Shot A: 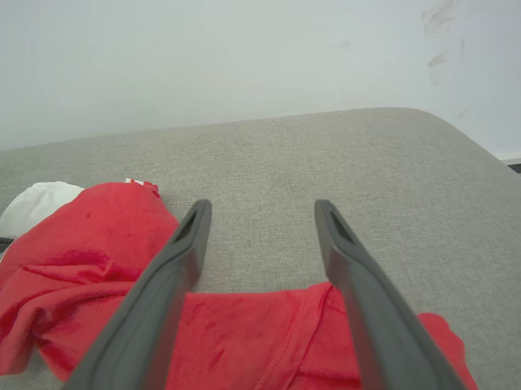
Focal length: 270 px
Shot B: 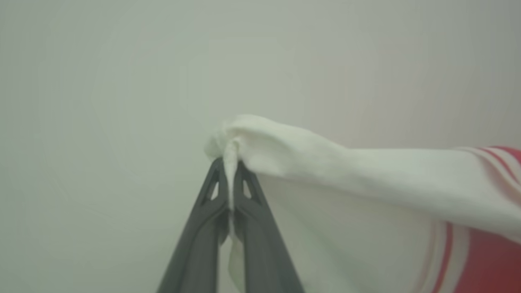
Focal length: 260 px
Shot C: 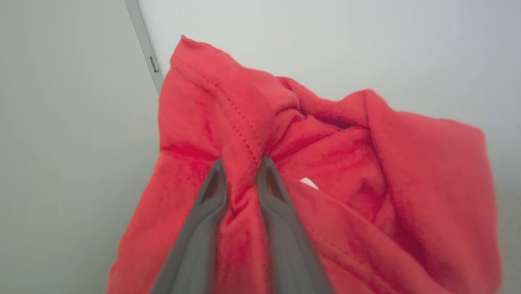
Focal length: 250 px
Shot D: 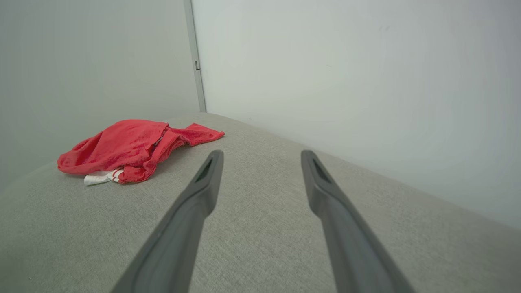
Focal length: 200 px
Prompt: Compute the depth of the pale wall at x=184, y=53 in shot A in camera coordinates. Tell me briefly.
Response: Depth: 0.517 m.

